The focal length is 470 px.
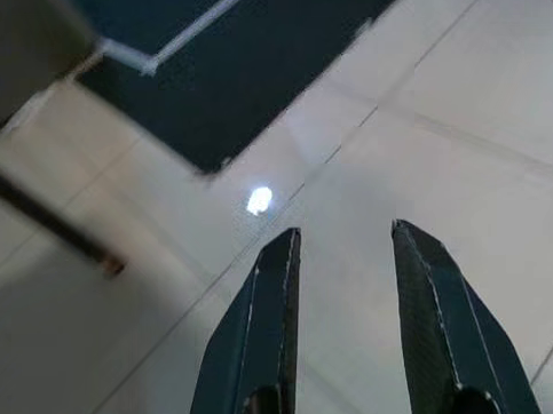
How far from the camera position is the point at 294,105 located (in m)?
1.109

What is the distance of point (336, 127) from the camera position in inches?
40.23

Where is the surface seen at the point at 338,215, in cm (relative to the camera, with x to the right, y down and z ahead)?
(11.9, 1.6, 89.4)

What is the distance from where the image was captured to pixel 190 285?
3.040ft

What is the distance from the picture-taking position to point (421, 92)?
3.252 feet

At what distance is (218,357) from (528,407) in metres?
0.045

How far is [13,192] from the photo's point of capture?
81.6 cm

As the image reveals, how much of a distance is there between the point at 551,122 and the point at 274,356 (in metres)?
0.946

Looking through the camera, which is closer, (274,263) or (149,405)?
(274,263)

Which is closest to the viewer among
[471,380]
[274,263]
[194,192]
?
[471,380]

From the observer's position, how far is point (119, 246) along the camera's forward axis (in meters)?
1.049

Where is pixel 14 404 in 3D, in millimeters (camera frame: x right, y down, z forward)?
(-487, 367, 928)

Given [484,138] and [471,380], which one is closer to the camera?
[471,380]

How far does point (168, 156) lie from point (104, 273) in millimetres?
318

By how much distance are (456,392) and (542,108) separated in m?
0.961

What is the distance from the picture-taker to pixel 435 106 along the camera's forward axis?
955 mm

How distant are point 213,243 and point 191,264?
6.0cm

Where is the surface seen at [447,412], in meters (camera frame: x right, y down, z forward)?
(0.025, 0.030, 0.068)

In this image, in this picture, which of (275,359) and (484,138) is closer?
(275,359)

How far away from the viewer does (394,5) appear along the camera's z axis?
1.195m

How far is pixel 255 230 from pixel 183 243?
0.526 ft

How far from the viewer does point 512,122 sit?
34.20 inches

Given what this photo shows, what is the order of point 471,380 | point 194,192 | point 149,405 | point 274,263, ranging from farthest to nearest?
point 194,192
point 149,405
point 274,263
point 471,380
